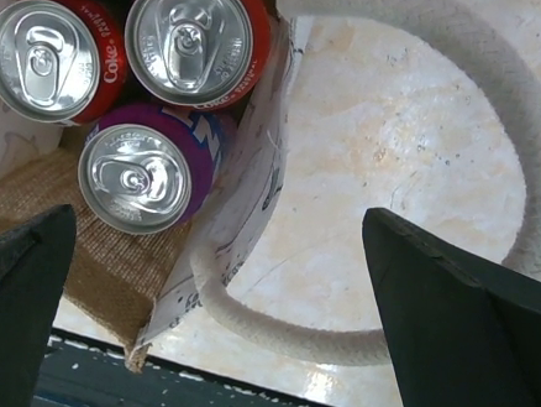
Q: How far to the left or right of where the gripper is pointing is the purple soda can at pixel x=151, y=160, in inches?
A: 1.3 inches to the left
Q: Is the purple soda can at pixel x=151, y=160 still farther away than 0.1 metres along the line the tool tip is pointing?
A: nope
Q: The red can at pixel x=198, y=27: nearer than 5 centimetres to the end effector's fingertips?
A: nope
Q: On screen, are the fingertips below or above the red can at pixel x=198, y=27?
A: below
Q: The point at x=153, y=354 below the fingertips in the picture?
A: yep
